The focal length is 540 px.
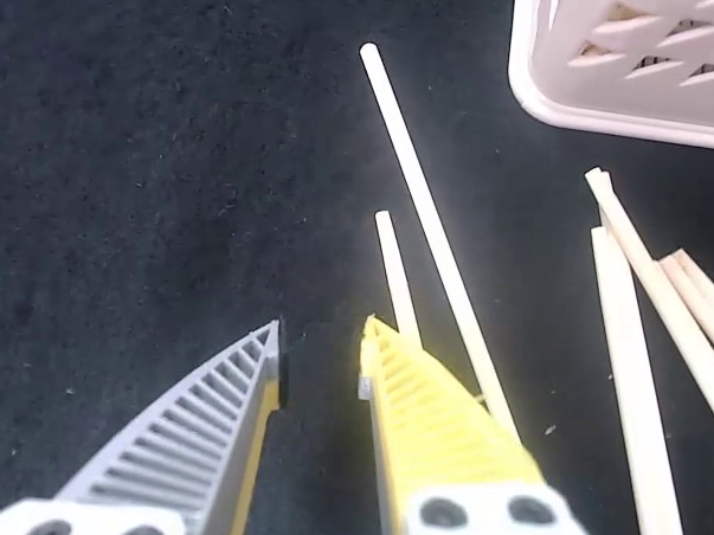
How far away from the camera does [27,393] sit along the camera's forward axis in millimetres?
155

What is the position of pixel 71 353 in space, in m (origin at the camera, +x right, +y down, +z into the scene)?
(-0.085, 0.025, 0.158)

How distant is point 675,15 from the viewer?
0.126 m

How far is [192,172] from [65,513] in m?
0.120

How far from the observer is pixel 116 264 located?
0.537ft

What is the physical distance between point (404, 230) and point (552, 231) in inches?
1.81

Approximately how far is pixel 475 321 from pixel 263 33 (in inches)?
4.64

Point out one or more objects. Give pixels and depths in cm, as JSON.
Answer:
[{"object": "longer chopstick", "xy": [430, 214], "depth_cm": 17.0}]

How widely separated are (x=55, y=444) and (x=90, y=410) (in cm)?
1.3

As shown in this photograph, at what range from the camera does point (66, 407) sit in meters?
0.155

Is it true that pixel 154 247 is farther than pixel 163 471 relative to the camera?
Yes

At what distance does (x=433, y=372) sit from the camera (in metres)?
0.110

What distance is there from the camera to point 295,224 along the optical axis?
16.8 cm

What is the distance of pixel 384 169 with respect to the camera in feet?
0.565

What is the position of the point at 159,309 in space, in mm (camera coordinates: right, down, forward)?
(-60, 13, 161)

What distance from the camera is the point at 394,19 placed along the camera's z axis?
18.3 centimetres

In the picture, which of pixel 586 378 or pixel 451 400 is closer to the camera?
pixel 451 400
